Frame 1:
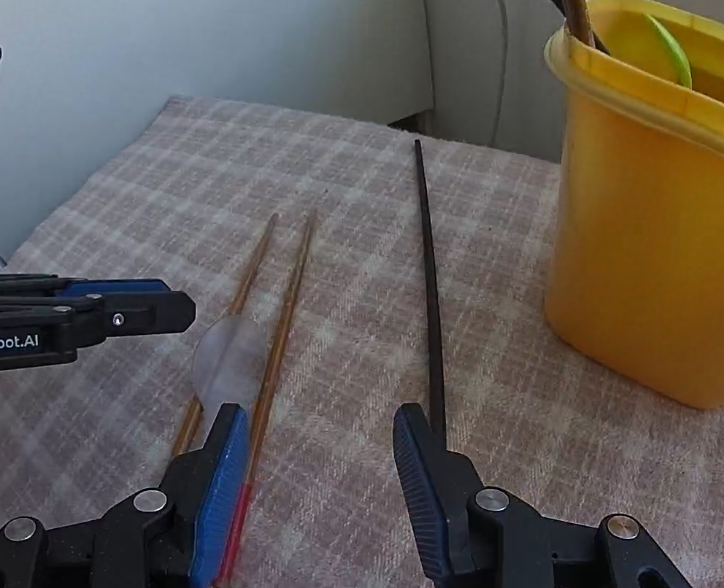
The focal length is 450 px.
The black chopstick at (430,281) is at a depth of 0.228m.
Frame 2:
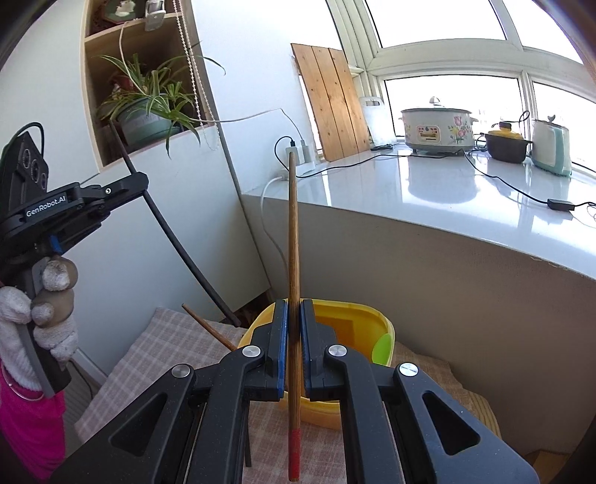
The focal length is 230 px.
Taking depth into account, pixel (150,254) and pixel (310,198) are 0.389m apart.
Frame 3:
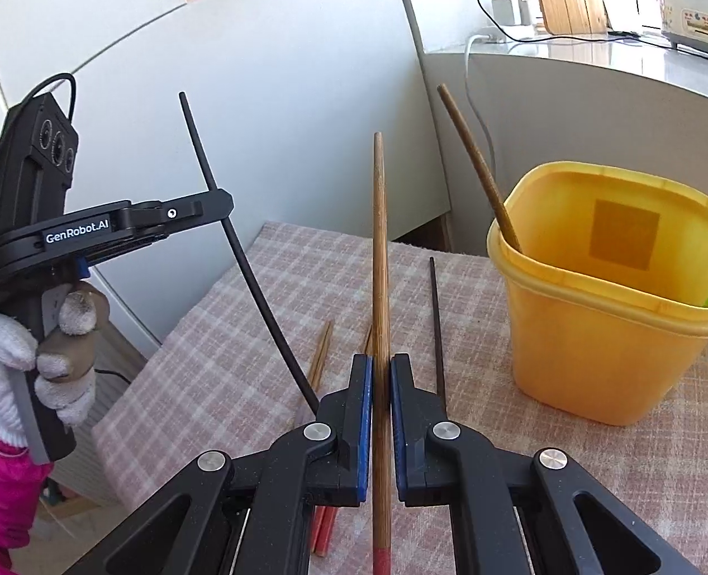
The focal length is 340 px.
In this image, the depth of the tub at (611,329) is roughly 0.118m.
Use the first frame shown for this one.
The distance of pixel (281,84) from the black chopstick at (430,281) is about 0.364m.
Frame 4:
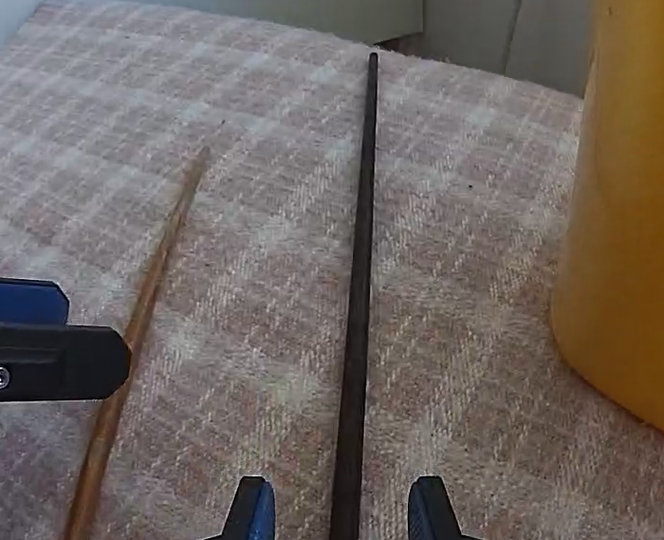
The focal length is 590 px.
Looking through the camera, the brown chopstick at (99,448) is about 0.150m away.
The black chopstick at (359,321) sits 0.169m from the camera.
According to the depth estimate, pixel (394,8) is 0.530m from the camera.
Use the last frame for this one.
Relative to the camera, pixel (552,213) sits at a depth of 0.195m.
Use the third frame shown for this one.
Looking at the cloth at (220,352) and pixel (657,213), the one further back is the cloth at (220,352).
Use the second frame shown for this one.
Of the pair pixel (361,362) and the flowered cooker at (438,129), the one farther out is the flowered cooker at (438,129).
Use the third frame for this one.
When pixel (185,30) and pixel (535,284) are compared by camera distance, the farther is pixel (185,30).
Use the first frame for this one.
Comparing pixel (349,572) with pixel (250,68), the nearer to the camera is pixel (349,572).
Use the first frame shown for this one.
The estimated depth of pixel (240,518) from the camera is 0.166m.
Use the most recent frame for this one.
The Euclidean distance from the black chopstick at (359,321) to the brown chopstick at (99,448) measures 0.084m.
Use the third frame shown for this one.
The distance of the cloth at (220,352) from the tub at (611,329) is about 0.358m.
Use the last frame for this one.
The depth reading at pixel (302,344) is 0.167m.
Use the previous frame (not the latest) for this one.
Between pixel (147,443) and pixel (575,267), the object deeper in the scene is pixel (147,443).
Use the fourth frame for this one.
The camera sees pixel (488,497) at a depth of 0.133m.
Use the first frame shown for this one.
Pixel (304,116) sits 0.358m from the camera.
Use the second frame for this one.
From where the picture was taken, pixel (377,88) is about 0.784m away.
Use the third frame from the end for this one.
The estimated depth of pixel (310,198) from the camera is 0.411m.
